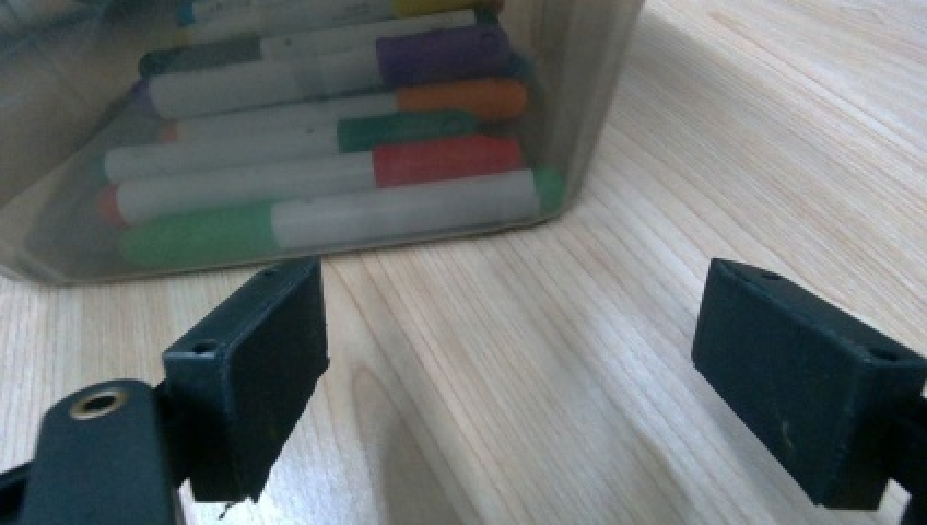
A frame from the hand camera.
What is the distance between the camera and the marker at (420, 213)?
15.2 cm.
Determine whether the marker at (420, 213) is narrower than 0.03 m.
Yes.
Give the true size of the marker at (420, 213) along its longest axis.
14.1 cm.
